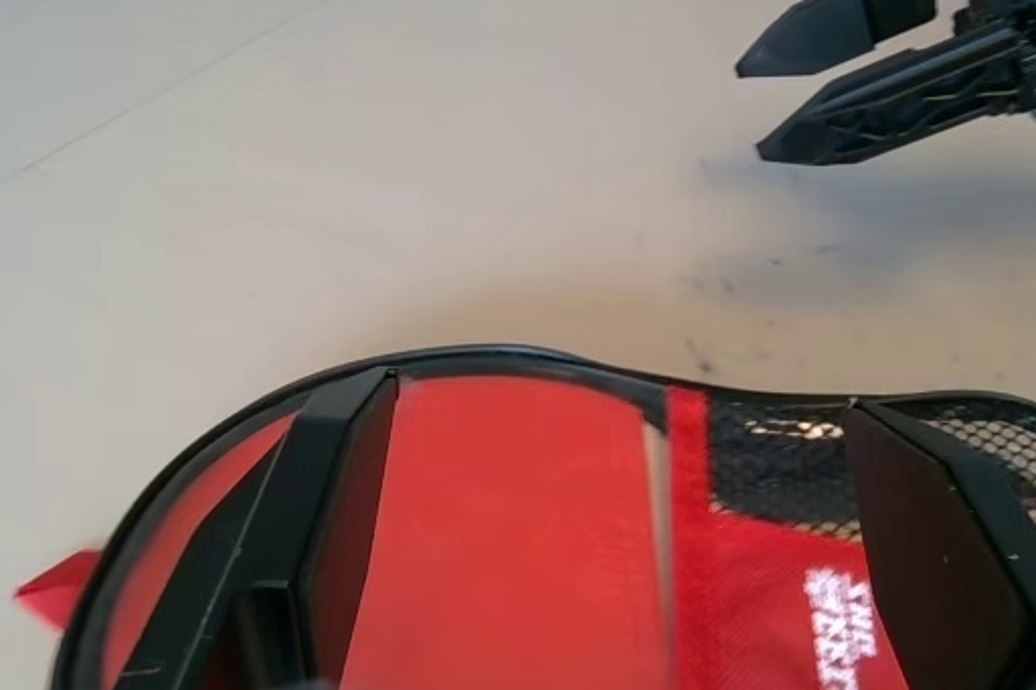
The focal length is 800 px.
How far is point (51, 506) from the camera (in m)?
0.249
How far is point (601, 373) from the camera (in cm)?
26.4
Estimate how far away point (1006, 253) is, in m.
0.329
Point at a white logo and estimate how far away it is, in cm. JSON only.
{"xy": [840, 656], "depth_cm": 18.5}
